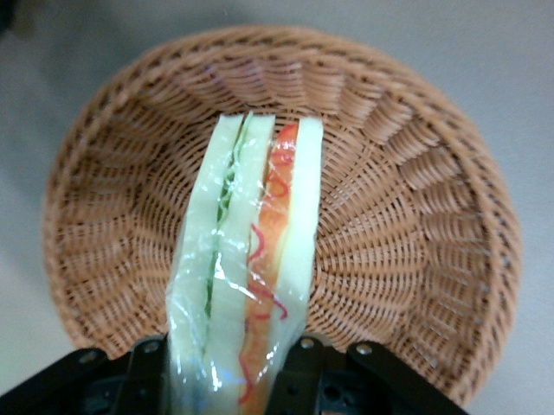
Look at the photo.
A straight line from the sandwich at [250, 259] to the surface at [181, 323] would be 3.3 cm long.
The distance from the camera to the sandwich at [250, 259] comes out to 12.7 cm.
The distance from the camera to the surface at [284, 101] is 21.0 cm.
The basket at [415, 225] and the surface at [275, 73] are 13.3 cm apart.
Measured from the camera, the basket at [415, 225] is 22.4 cm away.
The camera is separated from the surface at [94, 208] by 23.1 cm.
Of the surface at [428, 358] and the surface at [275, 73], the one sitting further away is the surface at [428, 358].
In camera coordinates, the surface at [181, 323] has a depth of 11.7 cm.
